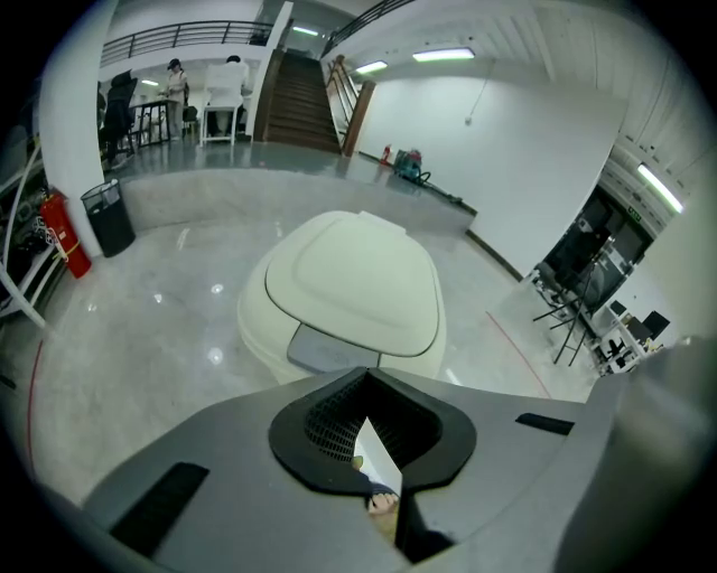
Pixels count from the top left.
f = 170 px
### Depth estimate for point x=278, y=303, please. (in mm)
125 millimetres

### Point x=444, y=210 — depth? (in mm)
1651 millimetres

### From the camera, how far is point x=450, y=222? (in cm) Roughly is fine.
185 centimetres

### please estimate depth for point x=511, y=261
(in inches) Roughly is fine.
69 inches

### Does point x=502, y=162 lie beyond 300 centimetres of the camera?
No

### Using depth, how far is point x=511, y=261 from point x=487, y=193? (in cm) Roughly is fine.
97 centimetres

